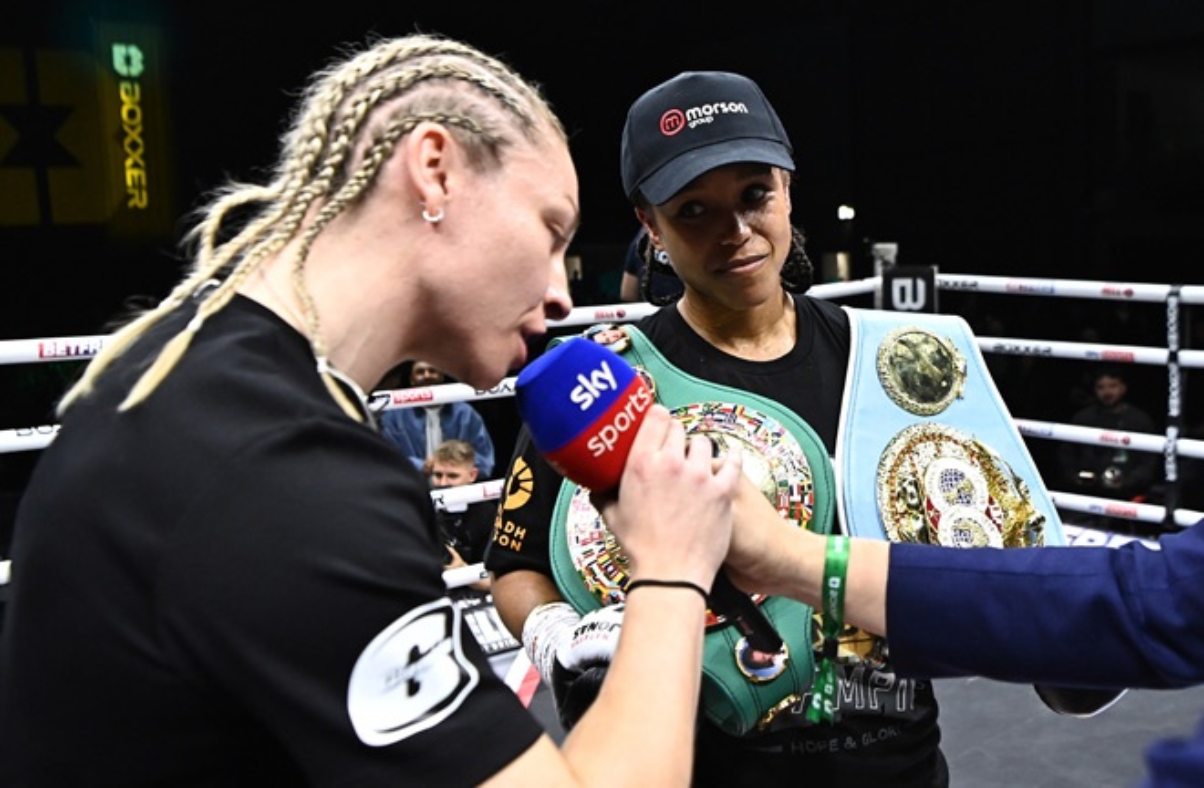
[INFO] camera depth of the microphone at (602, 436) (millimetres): 1459
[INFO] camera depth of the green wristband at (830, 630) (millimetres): 1685
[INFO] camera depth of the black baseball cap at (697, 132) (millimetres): 1886
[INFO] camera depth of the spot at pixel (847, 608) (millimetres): 1653
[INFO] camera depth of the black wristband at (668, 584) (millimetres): 1392
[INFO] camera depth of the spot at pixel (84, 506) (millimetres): 1264
